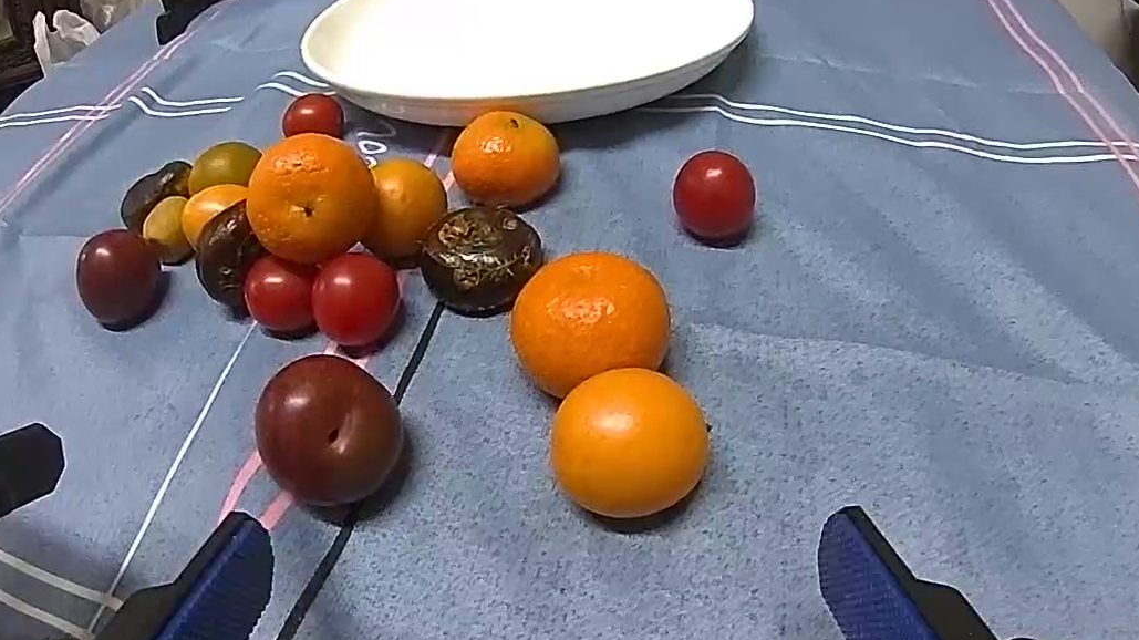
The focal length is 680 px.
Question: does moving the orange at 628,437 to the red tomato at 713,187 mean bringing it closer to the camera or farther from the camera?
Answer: farther

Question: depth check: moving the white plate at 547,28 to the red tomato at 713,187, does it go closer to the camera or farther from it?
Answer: closer

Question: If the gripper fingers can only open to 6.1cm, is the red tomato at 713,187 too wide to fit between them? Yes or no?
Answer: no

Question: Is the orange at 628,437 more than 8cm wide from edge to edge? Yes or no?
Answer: no

